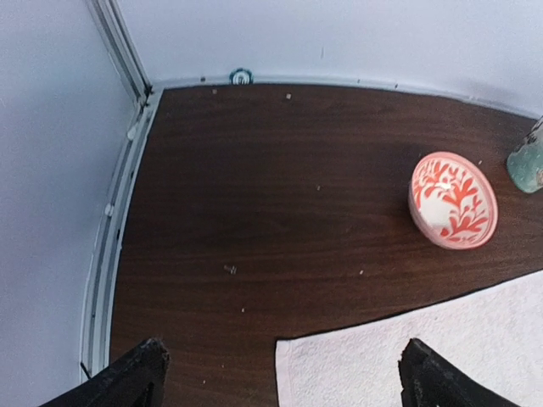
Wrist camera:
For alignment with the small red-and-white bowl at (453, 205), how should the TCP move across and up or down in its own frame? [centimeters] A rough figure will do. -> 21 cm right, 3 cm down.
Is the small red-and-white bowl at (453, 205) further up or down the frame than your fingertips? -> Up.
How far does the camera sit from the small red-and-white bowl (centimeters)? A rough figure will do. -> Approximately 31 cm.
